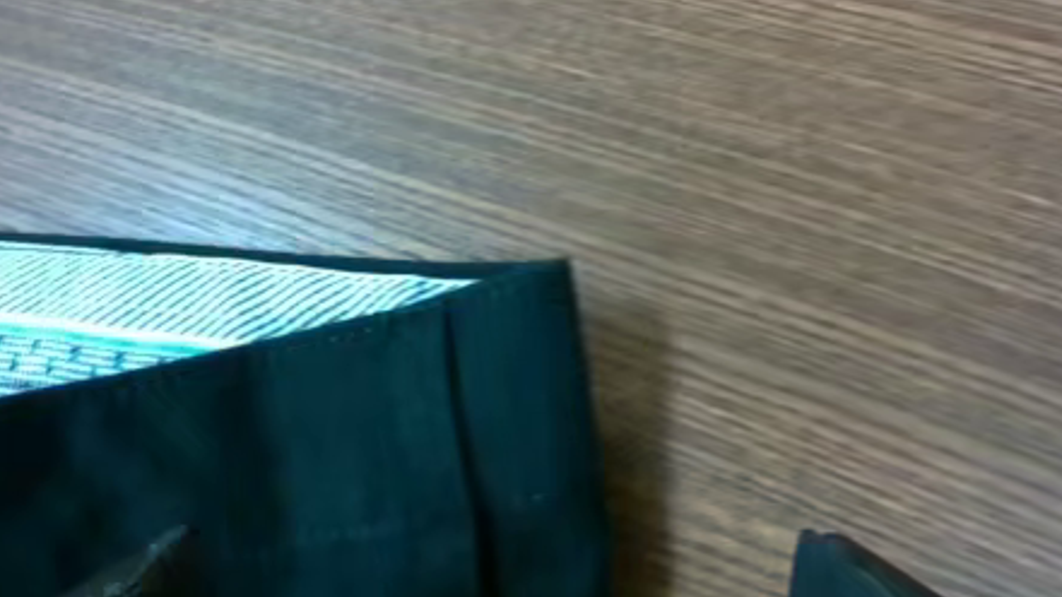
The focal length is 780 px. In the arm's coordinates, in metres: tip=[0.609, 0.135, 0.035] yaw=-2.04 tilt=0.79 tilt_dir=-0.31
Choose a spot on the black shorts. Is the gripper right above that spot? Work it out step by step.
Black shorts: pixel (42, 395)
Going straight down, the gripper lands at: (559, 568)
Gap right in the image ≈ -0.108 m
Gap up in the image ≈ 0.033 m
Image right, in the arm's axes = (cos(yaw), sin(yaw)) = (cos(-2.04), sin(-2.04)) = (-0.452, -0.892)
Image up, in the arm's axes = (-sin(yaw), cos(yaw)) = (0.892, -0.452)
Move = gap right × image right + gap up × image up = -0.108 × (-0.452, -0.892) + 0.033 × (0.892, -0.452) = (0.078, 0.081) m
Target = tip + move = (0.609, 0.135) + (0.078, 0.081) = (0.687, 0.216) m
Length of the move = √(0.078² + 0.081²) = 0.112 m
Lined up (within 0.02 m)? 0.112 ≥ 0.02, so no
